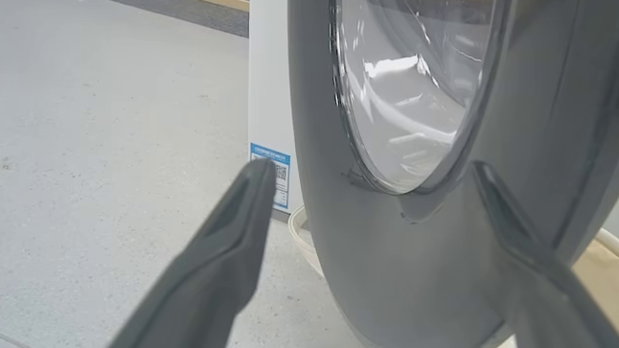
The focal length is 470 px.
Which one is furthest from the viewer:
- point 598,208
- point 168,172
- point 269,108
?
point 168,172

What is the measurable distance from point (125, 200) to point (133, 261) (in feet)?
0.48

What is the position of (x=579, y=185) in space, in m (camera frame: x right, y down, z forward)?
(0.062, 0.003, 0.101)

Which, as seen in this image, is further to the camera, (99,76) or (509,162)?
(99,76)

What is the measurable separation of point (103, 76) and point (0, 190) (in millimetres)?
424

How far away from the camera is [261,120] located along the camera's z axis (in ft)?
2.33

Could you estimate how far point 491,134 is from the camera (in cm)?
12.1

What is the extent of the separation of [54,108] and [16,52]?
1.101ft

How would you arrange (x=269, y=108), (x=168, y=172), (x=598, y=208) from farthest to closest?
(x=168, y=172), (x=269, y=108), (x=598, y=208)

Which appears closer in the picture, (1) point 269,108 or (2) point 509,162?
(2) point 509,162

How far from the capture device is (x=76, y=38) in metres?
1.37

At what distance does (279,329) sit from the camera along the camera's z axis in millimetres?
676

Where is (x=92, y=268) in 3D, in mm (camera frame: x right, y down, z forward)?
(-311, 135, 755)

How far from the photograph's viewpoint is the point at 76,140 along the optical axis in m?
1.00

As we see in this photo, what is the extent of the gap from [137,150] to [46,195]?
6.85 inches

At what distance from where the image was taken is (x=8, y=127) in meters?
1.03

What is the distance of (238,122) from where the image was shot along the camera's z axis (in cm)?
107.0

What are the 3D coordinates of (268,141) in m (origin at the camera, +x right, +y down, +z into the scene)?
(-0.060, -0.050, 0.734)

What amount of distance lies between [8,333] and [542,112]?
74.1 cm

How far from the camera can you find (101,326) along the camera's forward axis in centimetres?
67.7

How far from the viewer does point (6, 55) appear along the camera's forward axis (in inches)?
50.49

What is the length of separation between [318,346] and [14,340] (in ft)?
1.24

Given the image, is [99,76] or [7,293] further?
[99,76]
